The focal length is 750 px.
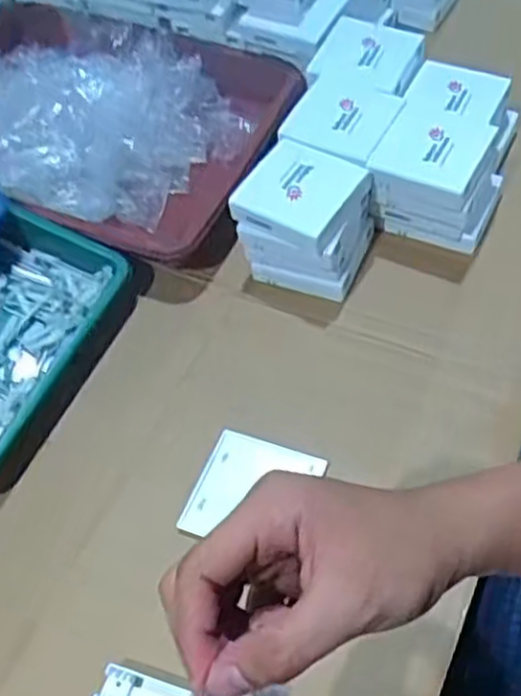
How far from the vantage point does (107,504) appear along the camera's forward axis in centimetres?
57.5

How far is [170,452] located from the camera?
57.8cm

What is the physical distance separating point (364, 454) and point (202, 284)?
0.709 feet

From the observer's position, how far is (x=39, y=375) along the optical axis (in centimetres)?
61.4

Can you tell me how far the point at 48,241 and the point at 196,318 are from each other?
14.7 cm

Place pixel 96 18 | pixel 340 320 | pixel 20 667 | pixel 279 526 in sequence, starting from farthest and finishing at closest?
pixel 96 18 > pixel 340 320 > pixel 20 667 > pixel 279 526

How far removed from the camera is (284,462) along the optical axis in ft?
1.817

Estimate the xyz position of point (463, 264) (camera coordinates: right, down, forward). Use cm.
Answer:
(18.1, -7.3, 65.5)

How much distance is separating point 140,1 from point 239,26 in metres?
0.102

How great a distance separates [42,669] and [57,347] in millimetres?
248

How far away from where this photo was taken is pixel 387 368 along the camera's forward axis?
1.965 feet

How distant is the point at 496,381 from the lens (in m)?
0.579

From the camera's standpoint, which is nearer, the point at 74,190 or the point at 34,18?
the point at 74,190

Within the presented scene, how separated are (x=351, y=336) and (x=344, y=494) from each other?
0.314m

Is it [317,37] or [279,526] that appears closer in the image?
[279,526]

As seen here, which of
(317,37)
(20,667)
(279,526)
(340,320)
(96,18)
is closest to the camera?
(279,526)

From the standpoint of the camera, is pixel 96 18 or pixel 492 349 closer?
pixel 492 349

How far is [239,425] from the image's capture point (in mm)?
571

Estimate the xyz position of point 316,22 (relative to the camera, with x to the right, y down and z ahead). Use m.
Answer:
(0.054, -0.295, 0.699)

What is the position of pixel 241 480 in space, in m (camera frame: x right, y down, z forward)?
(-0.013, 0.099, 0.554)

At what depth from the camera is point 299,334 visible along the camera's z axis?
62.0 centimetres

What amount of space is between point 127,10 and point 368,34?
0.804 ft

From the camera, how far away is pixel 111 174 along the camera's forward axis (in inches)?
27.76
